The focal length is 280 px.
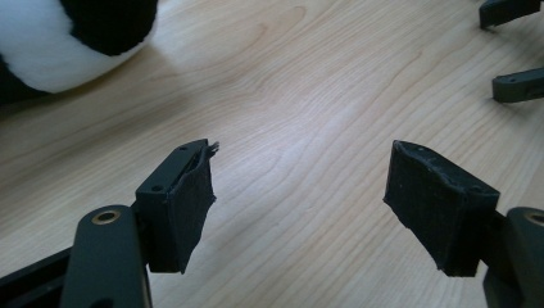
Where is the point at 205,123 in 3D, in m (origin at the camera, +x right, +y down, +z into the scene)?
(-0.040, -0.019, 0.174)

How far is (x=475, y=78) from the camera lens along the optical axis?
0.729ft

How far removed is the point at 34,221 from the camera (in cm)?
13.8

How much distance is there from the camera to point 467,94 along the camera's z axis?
8.40 inches

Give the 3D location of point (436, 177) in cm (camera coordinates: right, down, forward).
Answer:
(4.6, 0.7, 7.6)

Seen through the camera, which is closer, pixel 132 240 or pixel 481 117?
pixel 132 240

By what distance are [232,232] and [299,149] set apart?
6.5cm

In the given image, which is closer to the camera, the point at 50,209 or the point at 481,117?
the point at 50,209

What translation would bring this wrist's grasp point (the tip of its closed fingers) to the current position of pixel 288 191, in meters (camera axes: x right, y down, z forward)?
(-0.001, 0.016, 0.048)

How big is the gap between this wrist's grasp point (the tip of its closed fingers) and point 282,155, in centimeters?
5.8

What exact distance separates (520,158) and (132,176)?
0.834 feet

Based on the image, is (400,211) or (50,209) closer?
(400,211)

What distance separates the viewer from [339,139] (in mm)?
181

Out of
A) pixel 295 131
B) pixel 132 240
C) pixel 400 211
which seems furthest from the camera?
pixel 295 131

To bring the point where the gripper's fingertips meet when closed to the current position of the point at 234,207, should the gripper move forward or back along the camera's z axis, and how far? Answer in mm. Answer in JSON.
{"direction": "forward", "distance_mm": 41}

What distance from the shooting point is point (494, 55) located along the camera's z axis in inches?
9.36

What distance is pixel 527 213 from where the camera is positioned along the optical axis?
6.4 centimetres

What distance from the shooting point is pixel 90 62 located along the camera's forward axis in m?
0.152

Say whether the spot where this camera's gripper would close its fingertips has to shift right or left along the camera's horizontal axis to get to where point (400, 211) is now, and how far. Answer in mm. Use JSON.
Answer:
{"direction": "right", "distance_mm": 34}

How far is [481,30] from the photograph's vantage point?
0.251 m

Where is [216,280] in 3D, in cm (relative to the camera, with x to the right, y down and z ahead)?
(-2.7, 6.3, 13.6)

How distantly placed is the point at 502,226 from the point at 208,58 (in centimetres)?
18.5

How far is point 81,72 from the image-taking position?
15.5cm

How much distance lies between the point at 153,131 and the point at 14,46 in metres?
0.072

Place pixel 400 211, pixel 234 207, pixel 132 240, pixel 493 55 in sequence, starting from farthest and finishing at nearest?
1. pixel 493 55
2. pixel 234 207
3. pixel 400 211
4. pixel 132 240

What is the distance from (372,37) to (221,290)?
0.216 meters

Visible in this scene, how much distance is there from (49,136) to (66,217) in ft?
0.168
